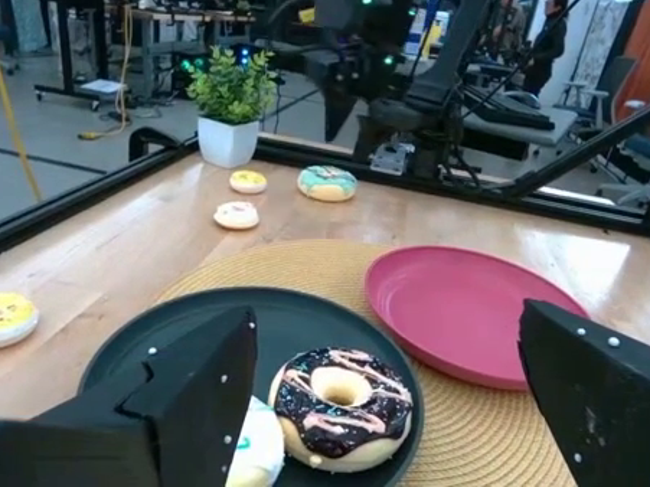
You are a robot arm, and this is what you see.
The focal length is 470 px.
Panning which way, right or left, would be a mistake if you want the red plate at column 447, row 293 centred in the shot?
left
Is it accurate to tell a viewer of this photo that the chocolate-iced donut at column 339, row 394 sits on the right side of the white donut at column 237, row 215?
yes
Which half of the photo, left or right, would you crop off to get rid of the part of the red plate at column 447, row 293?
right
If the two objects were actually the same size, which would look bigger in the image, the white donut at column 237, row 215 or the chocolate-iced donut at column 339, row 394?
the chocolate-iced donut
To approach the chocolate-iced donut at column 339, row 394 from the side away from the white donut at column 237, row 215, do I come in from the right or left, in the camera view?
right
